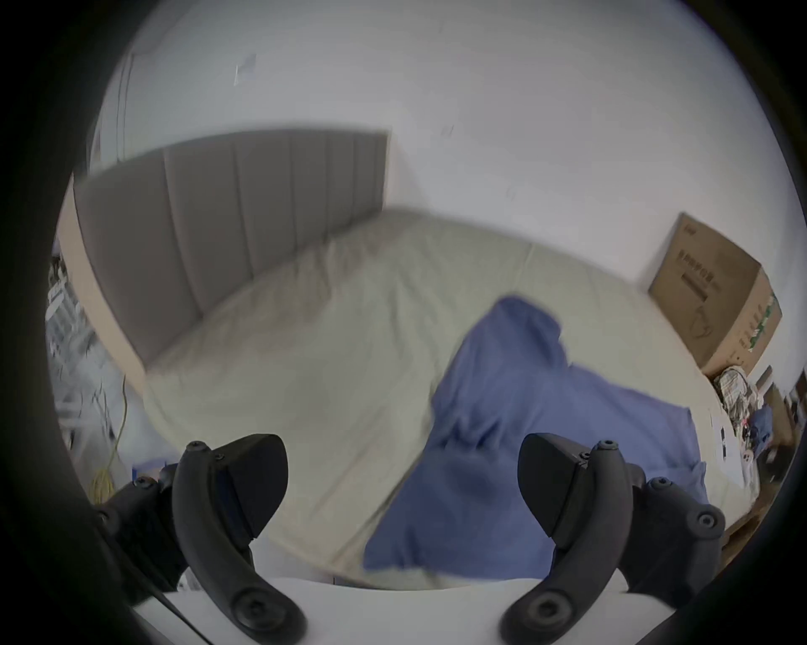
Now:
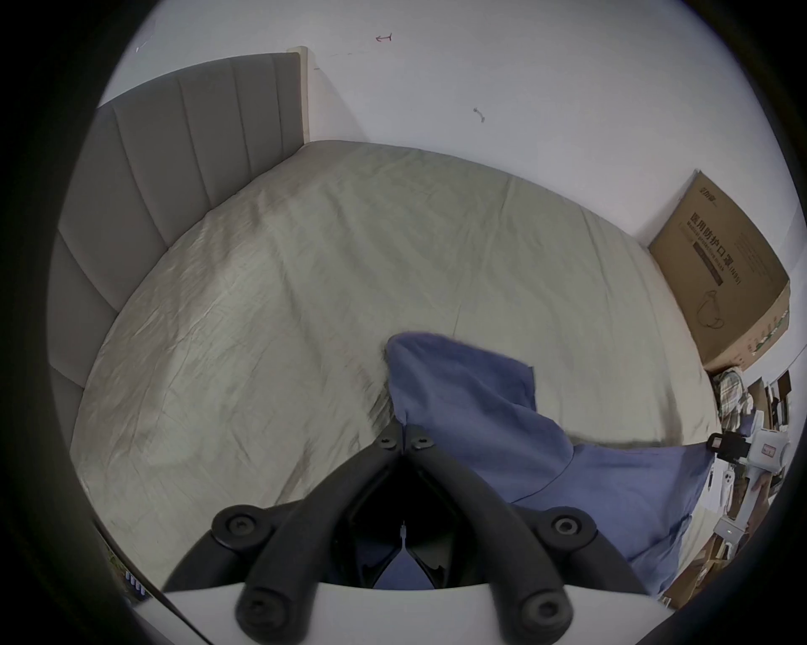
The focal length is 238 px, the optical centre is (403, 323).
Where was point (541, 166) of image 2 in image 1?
[554, 233]
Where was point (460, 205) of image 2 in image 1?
[498, 258]
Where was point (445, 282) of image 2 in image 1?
[493, 292]
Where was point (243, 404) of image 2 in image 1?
[389, 327]
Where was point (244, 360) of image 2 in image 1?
[387, 309]
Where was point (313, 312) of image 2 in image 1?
[425, 295]
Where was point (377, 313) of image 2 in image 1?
[460, 300]
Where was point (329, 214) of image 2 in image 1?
[421, 254]
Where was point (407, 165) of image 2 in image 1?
[461, 232]
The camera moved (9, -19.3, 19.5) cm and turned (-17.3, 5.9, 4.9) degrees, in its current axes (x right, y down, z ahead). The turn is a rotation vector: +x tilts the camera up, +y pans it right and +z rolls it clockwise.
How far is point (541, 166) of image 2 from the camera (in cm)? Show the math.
In image 1: (554, 233)
Lens distortion: too large to triangulate
Depth by eye: about 60.9 cm
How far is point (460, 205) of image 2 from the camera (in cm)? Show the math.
In image 1: (498, 258)
Lens distortion: too large to triangulate
Depth by eye: about 44.6 cm
